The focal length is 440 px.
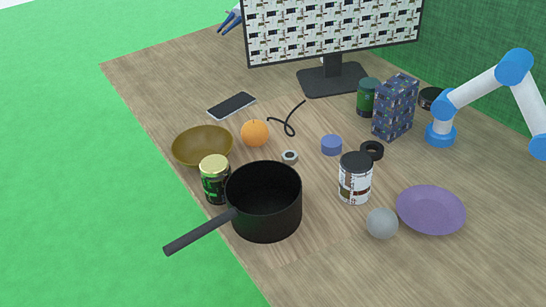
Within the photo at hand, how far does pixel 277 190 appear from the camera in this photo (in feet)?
3.516

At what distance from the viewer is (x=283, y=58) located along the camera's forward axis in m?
1.336

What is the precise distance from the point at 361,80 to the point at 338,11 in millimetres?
219

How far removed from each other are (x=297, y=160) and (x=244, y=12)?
0.437 metres

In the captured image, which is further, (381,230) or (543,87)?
(543,87)

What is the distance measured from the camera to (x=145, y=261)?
2.032 metres

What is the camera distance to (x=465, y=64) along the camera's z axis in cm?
130.6

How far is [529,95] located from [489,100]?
0.369 m

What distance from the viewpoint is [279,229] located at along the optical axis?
3.070ft

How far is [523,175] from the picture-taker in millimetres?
1061

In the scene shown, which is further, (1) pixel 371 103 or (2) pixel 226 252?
(2) pixel 226 252

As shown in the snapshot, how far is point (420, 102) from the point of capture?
50.35 inches

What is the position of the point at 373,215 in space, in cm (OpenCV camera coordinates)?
(20.9, 13.0, 92.3)

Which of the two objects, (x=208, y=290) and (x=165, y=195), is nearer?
(x=208, y=290)

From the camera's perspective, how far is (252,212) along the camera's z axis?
1026 millimetres

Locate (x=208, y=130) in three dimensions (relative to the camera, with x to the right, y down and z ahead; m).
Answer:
(-0.178, -0.064, 1.217)

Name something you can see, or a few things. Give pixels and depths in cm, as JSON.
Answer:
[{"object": "nut", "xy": [290, 155], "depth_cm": 116.0}, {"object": "phone", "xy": [231, 106], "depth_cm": 134.6}, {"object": "jar", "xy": [214, 177], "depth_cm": 99.2}, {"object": "box", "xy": [394, 106], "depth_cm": 109.9}]

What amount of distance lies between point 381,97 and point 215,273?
1.201m
